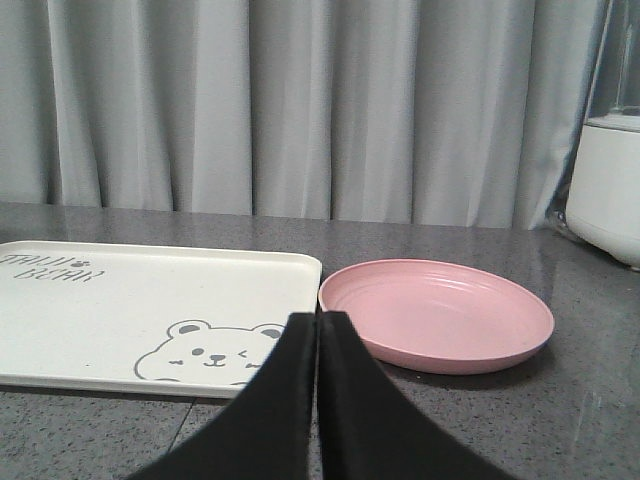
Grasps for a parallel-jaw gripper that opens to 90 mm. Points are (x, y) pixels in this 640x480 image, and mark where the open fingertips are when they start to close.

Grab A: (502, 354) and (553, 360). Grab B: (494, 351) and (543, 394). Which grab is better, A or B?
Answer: B

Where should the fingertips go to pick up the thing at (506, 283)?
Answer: [[505, 347], [552, 368]]

